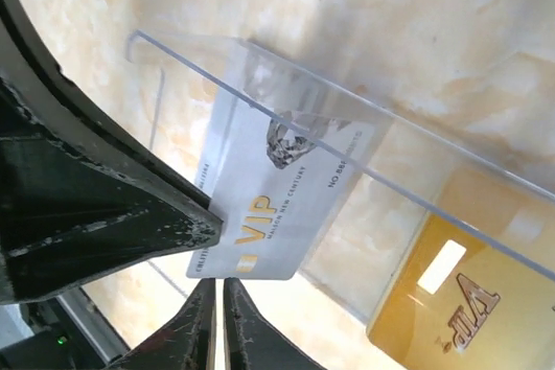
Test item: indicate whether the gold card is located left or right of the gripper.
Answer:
Right.
